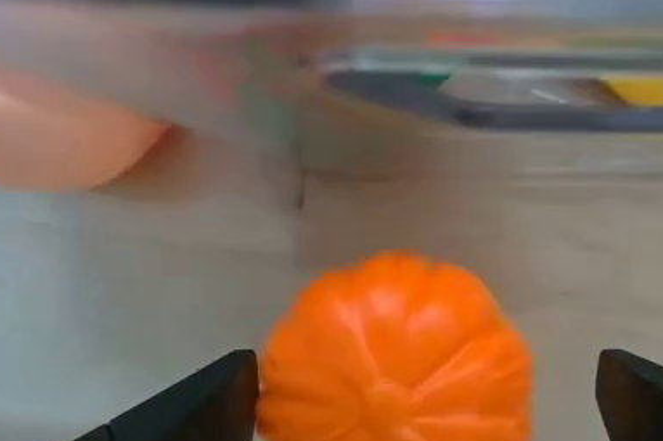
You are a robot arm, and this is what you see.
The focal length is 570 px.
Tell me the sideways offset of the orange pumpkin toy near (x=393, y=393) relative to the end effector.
Left 0.010 m
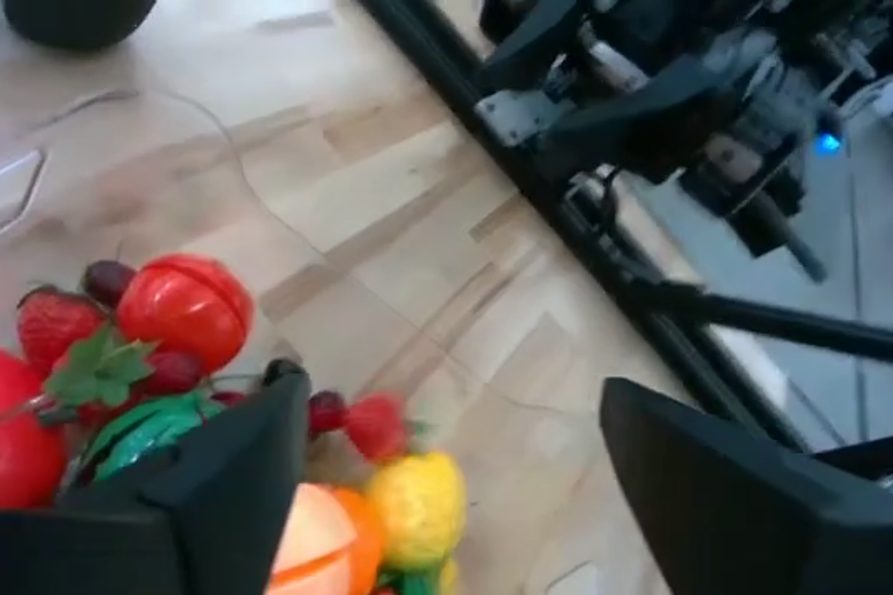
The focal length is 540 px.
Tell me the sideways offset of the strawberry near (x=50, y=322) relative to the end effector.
Left 0.145 m
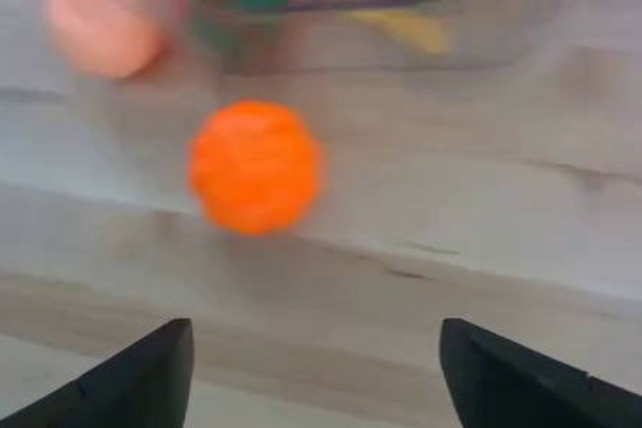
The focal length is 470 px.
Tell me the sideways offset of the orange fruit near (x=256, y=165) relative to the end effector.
Left 0.022 m
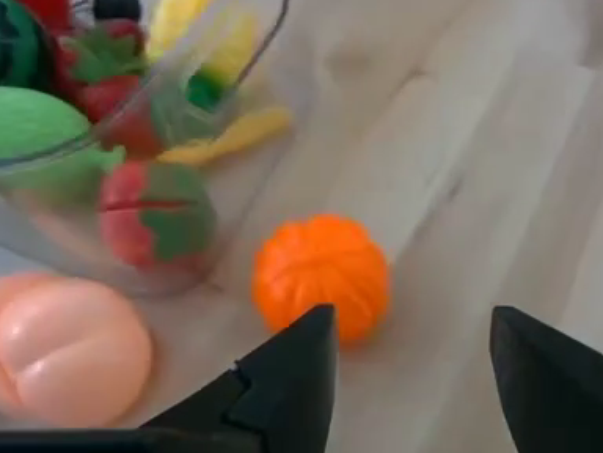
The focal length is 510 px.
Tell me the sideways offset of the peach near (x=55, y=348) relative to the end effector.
Left 0.111 m
